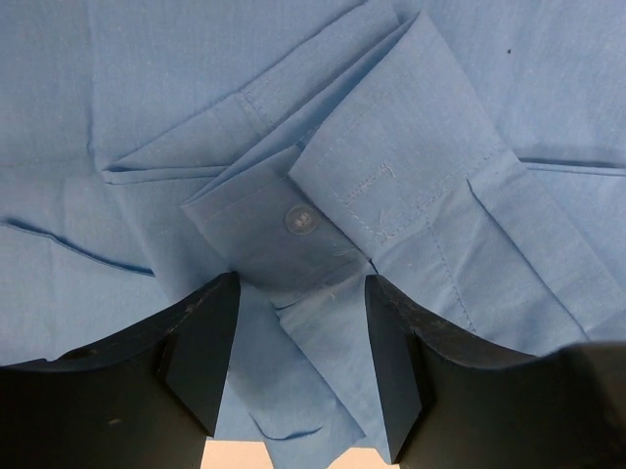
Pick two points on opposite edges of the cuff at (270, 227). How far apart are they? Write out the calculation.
Physical span ≈ 5.6 cm
Endpoints: (238, 175), (310, 292)
Span in pixels = √((310 - 238)² + (292 - 175)²) = 137 px
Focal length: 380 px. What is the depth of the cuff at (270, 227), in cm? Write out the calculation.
Depth = focal length × physical span / span in pixels = 380 × 5.6 / 137 = 15.5 cm
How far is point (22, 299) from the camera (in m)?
0.164
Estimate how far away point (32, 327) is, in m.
0.170
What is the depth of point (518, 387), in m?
0.044
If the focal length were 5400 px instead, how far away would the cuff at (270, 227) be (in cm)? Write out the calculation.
Depth = focal length × physical span / span in pixels = 5400 × 5.6 / 137 = 220.7 cm
